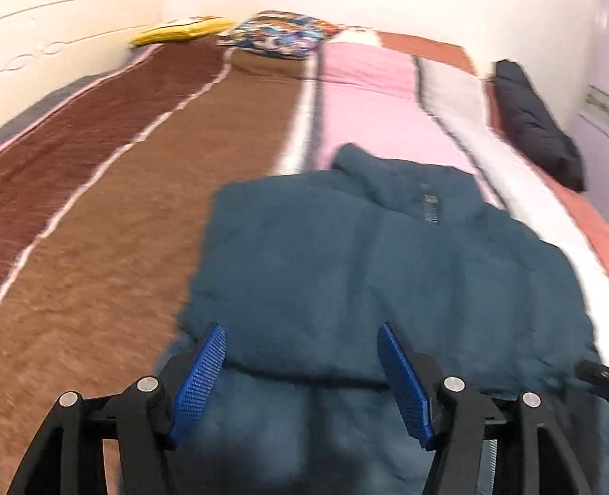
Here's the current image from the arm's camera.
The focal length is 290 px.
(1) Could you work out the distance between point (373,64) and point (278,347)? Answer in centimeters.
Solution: 103.9 centimeters
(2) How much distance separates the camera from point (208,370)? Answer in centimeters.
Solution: 9.1 centimeters
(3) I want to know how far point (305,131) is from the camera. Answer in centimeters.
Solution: 50.4 centimeters
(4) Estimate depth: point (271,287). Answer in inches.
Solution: 8.2 inches
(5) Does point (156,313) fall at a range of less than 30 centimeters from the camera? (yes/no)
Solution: yes
